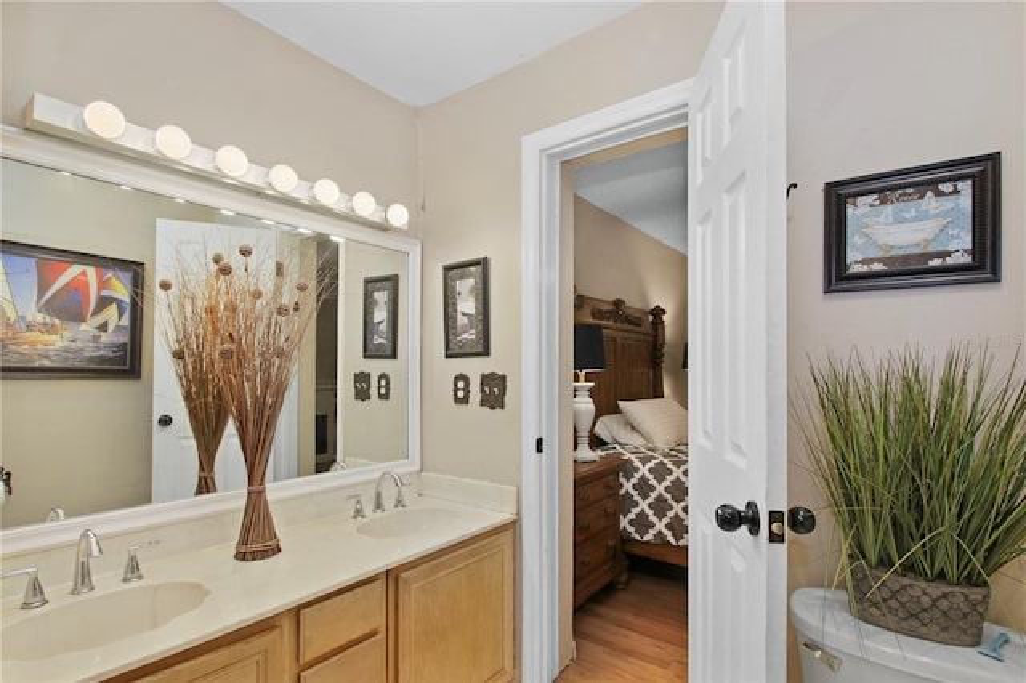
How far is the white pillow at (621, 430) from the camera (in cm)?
356.6
